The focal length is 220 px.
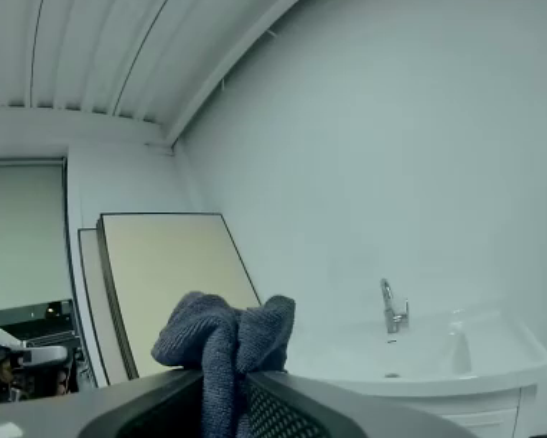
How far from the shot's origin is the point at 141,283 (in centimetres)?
99.1

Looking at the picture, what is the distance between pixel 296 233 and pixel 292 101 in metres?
0.842

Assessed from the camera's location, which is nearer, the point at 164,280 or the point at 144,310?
the point at 144,310

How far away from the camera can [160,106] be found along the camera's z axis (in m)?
1.875

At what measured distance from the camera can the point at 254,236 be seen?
1533 mm

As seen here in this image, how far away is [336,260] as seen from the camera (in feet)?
3.831

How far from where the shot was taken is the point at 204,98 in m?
1.772

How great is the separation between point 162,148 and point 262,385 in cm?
244.9

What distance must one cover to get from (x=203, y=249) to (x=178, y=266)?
239 millimetres

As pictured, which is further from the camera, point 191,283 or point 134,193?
point 134,193

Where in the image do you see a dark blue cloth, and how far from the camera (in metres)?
(224, 395), 0.073 metres

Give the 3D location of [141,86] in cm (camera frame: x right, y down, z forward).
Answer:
(-107.6, -121.3, 159.2)

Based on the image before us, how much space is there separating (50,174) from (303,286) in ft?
7.473

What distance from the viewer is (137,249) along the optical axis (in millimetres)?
1093

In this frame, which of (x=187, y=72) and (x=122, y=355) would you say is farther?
(x=187, y=72)

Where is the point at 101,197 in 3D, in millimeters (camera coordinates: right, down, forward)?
(-1330, -229, 1399)

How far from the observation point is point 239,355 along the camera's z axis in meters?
0.084

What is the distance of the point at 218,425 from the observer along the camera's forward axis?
6.6 cm
